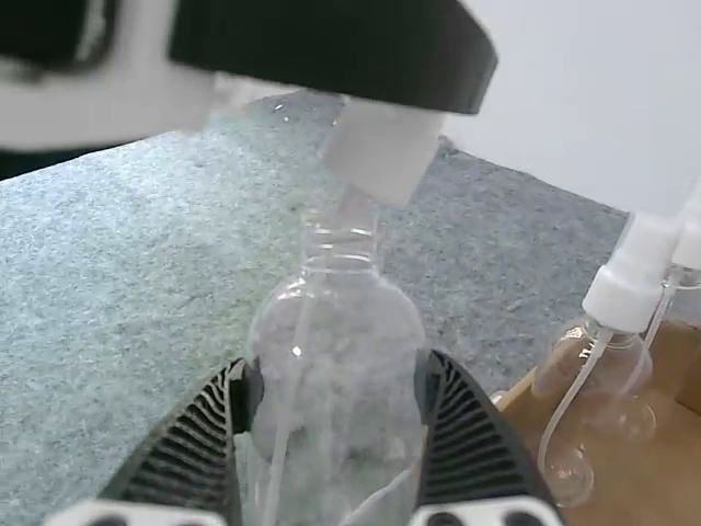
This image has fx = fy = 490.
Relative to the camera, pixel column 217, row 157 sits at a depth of 58.7cm.
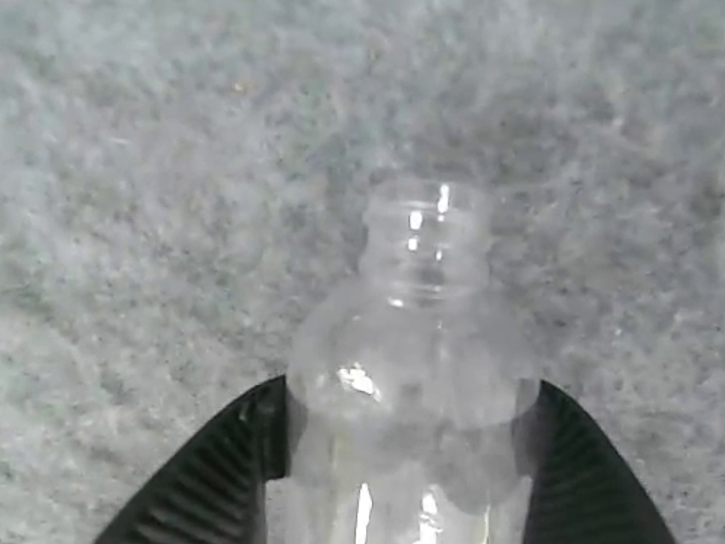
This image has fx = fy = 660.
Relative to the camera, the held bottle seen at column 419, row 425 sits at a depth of 12.2cm.
